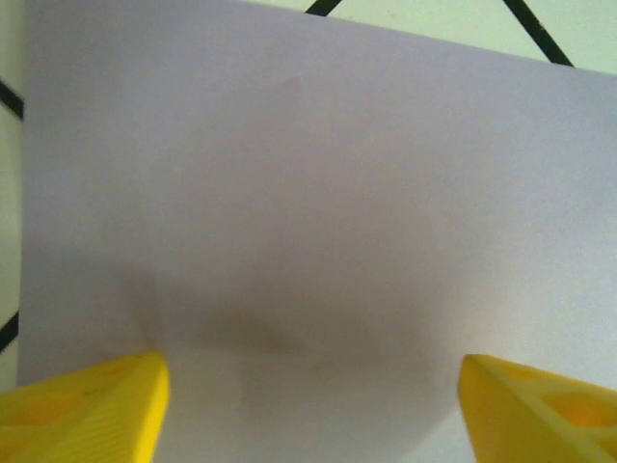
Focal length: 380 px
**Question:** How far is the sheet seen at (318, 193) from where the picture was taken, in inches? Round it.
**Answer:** approx. 4 inches

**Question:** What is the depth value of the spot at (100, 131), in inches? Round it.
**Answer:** approx. 3 inches

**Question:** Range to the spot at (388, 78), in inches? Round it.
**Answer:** approx. 4 inches

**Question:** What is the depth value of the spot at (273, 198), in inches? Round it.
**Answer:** approx. 4 inches

